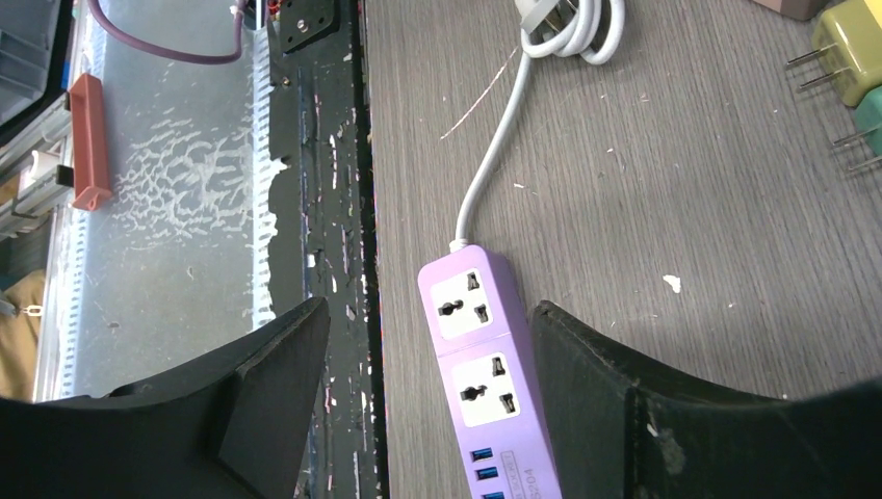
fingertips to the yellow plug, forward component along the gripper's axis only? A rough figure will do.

4 inches.

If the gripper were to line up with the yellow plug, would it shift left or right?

Right.

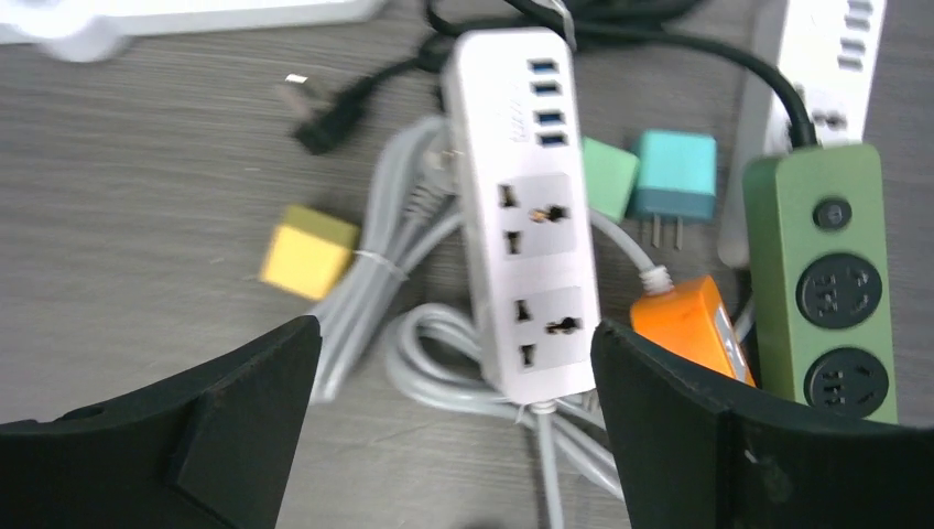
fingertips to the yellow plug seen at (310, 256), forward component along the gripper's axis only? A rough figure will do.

3 inches.

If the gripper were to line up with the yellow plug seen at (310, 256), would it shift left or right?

Left.

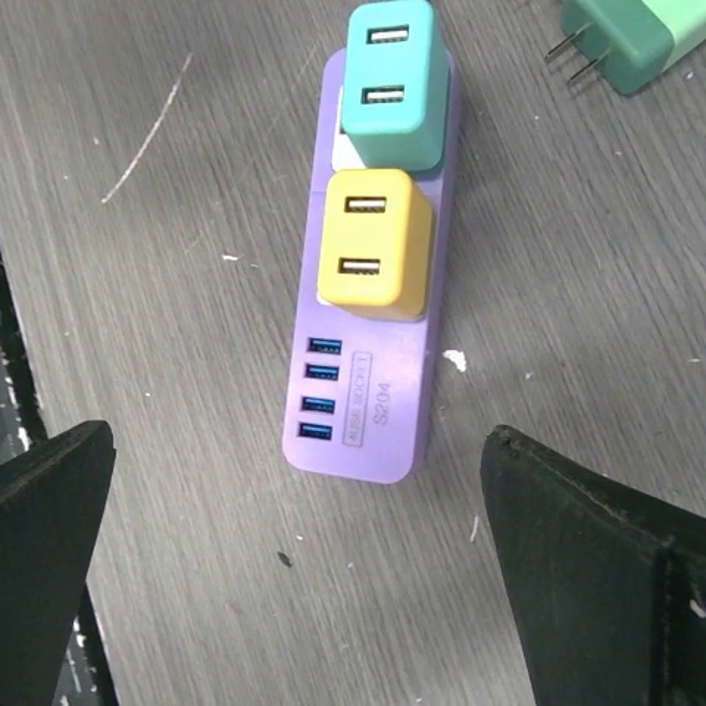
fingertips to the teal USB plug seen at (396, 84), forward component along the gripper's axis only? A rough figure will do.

4 inches.

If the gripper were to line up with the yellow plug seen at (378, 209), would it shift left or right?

Right.

